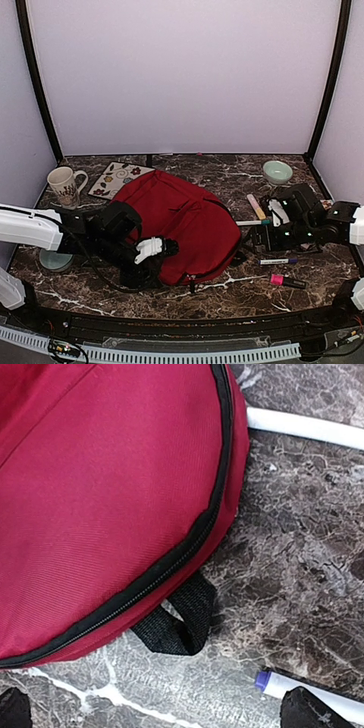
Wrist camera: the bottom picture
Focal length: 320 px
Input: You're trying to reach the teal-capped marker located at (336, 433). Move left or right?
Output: Right!
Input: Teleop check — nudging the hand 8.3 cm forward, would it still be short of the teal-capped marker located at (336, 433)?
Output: Yes
